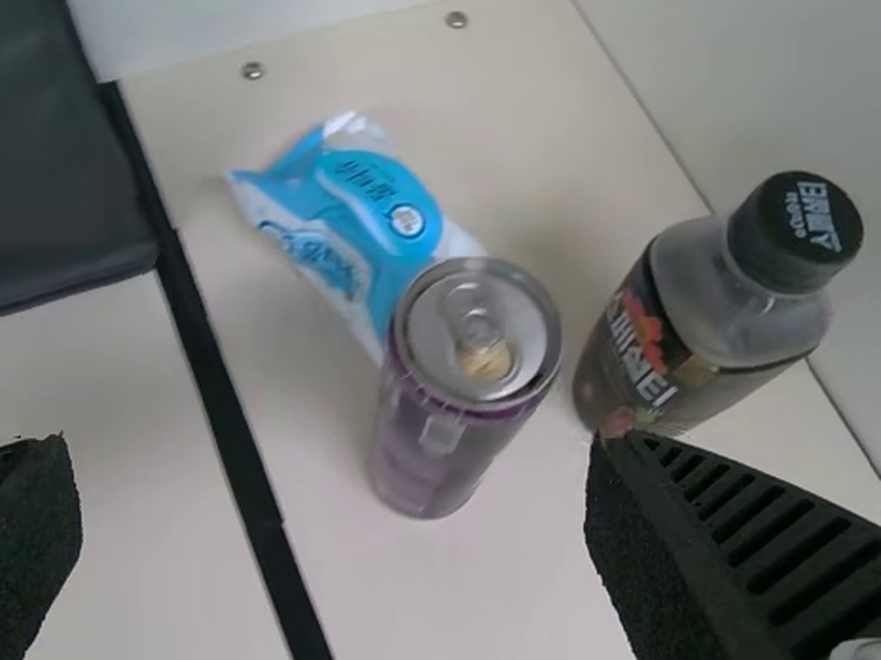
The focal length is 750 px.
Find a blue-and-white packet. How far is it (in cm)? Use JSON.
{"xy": [357, 217], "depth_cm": 34.9}
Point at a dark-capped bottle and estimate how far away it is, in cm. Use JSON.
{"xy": [705, 315], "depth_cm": 27.3}
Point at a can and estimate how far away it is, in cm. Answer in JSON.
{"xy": [463, 389], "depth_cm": 23.2}
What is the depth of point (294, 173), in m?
0.373
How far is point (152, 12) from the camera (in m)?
0.420
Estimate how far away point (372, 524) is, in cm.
36.3
